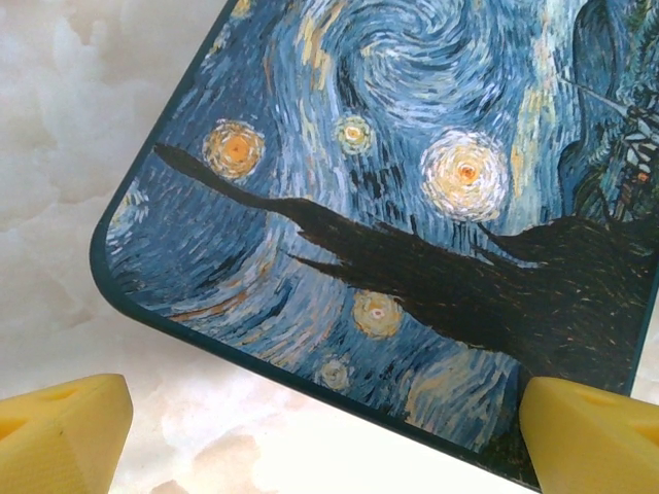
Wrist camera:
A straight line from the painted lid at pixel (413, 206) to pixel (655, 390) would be 17.7 centimetres long.
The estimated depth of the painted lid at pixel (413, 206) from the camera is 9.7 centimetres.
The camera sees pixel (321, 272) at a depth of 9.1 centimetres.
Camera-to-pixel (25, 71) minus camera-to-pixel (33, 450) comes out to 8.7 centimetres.
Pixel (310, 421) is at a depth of 15.5 centimetres.
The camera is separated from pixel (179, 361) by 14.9 centimetres.
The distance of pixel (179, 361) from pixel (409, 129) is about 11.4 centimetres.
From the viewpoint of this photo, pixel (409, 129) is 9.9 centimetres away.
